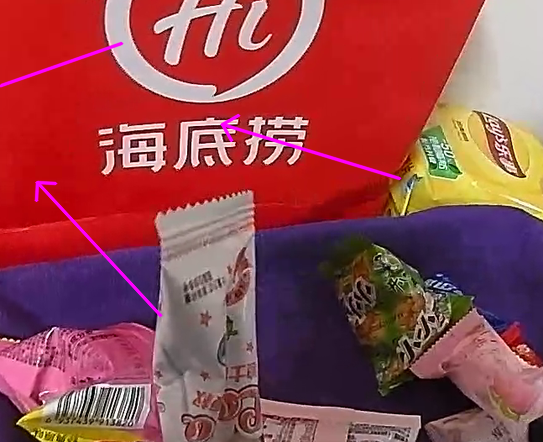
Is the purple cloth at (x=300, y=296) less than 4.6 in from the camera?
No.

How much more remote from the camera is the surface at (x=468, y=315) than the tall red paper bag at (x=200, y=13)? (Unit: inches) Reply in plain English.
Approximately 2.7 in.

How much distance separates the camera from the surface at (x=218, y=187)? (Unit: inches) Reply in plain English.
Maybe 9.9 in.

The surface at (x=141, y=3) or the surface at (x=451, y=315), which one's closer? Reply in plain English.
That's the surface at (x=141, y=3).

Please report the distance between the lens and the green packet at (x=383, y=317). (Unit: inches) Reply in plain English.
The depth is 9.6 in.

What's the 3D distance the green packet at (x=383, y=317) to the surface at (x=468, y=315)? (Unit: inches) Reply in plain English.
The distance is about 1.9 in.

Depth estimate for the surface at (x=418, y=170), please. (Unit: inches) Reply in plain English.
About 12.6 in from the camera.

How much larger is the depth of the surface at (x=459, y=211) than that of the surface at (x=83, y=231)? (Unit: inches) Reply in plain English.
Roughly 2.7 in.

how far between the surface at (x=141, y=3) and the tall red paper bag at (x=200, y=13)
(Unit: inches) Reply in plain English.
approx 0.9 in

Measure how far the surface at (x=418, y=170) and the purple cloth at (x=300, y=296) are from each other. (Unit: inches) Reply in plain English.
It's about 4.5 in.

